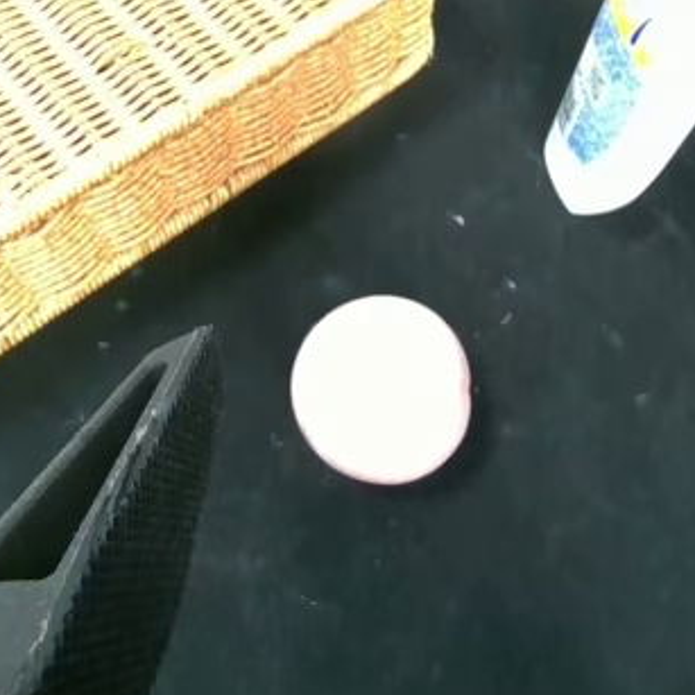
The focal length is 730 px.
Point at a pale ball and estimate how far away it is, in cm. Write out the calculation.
Location: (379, 390)
Edges: (381, 295), (381, 485)
Apparent size = 485 − 295 = 190 px
Actual size ≈ 6.8 cm
Depth = focal length × actual size / apparent size = 730 × 6.8 / 190 = 26.1 cm
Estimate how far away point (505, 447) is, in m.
0.292
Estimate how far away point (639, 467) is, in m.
0.296
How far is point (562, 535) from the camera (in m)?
0.283
